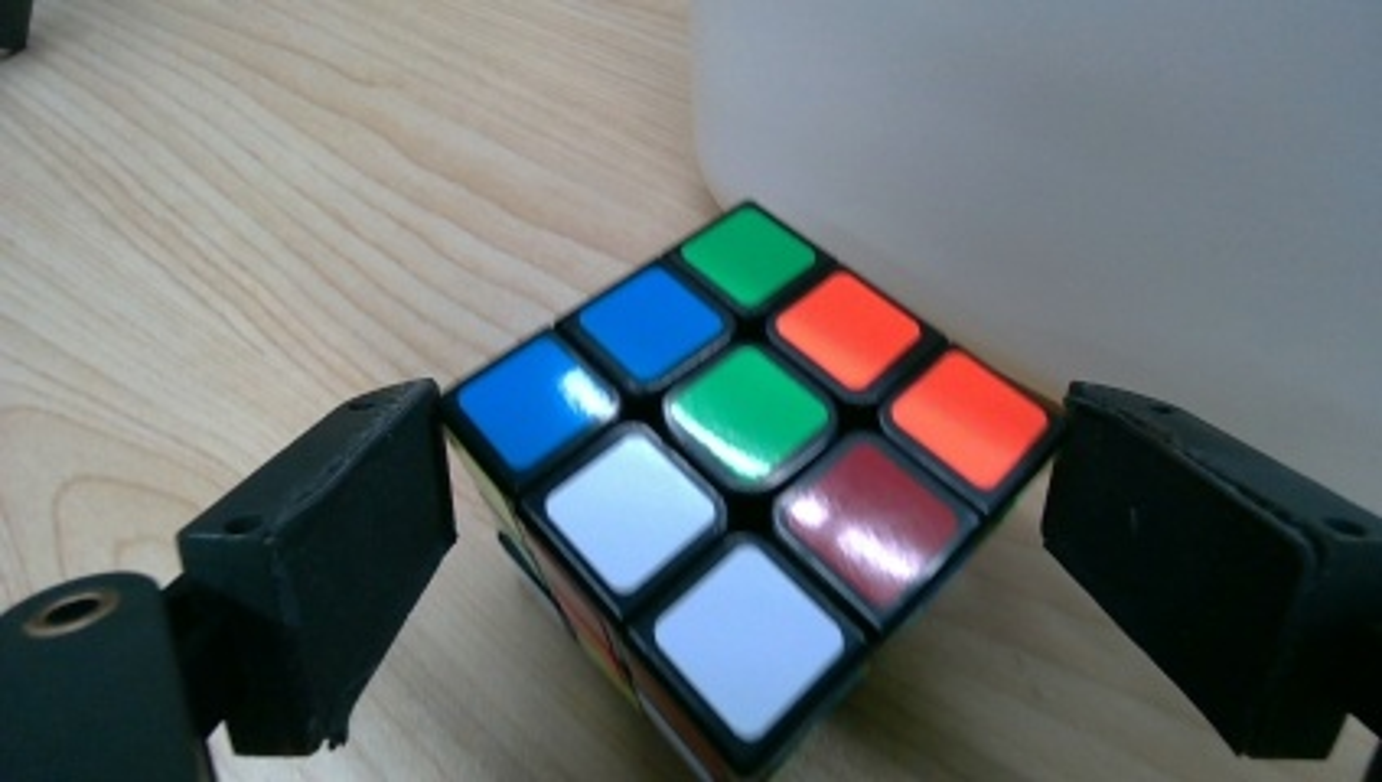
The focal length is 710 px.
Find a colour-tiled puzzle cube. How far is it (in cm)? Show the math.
Pixel: (751, 457)
Endpoints: (580, 309), (907, 618)
Size in the image = sqrt((907 - 580)^2 + (618 - 309)^2) = 450 px
Physical size ≈ 4.9 cm
Distance from the camera = focal length * physical size / size in the image = 710 * 4.9 / 450 = 7.7 cm
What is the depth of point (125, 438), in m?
0.15
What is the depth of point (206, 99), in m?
0.22
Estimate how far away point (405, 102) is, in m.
0.21
